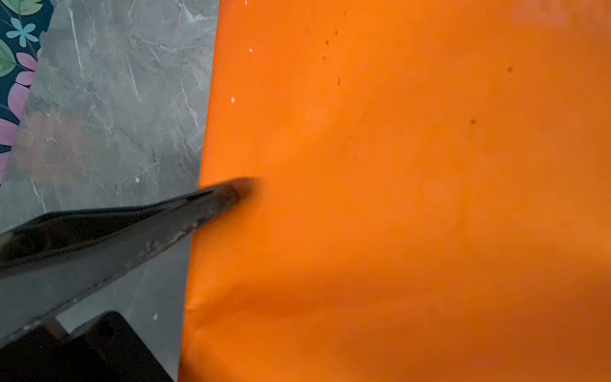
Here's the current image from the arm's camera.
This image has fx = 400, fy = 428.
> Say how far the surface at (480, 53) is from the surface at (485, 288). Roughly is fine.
2 in
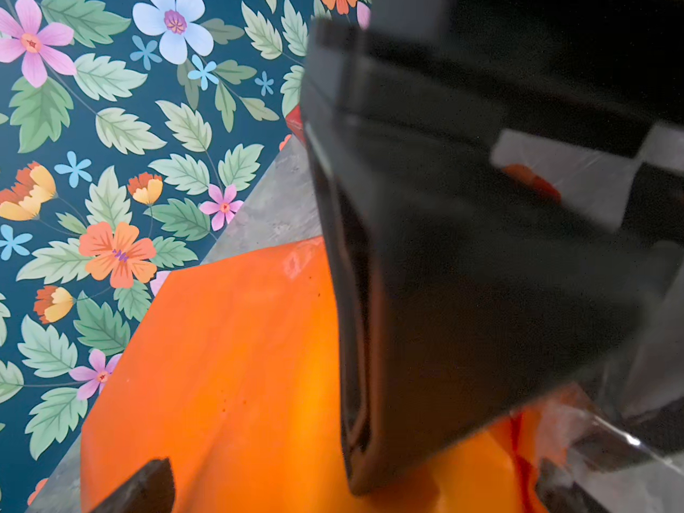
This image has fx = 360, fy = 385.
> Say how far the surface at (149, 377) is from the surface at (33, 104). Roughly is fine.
15 in
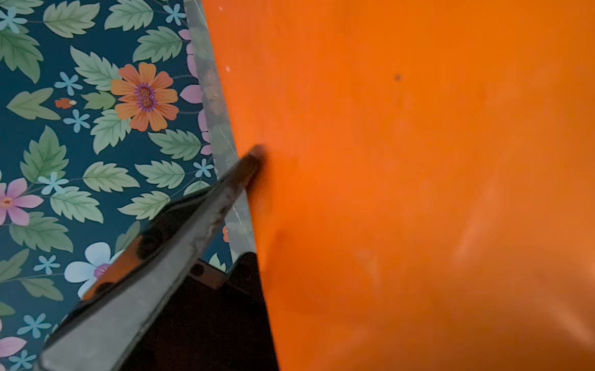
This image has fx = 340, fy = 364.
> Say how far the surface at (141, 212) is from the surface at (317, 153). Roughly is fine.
26 in
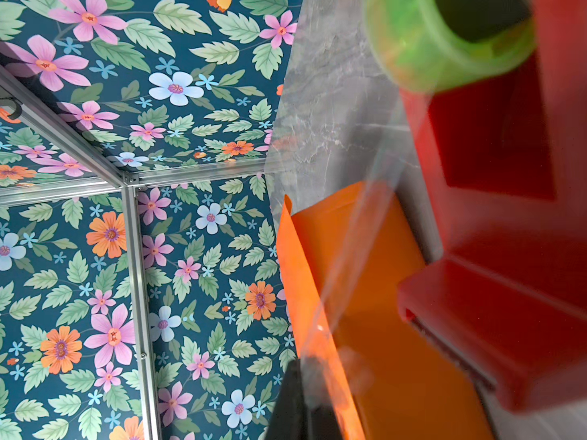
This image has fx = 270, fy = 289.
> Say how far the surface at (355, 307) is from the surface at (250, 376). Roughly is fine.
28 in
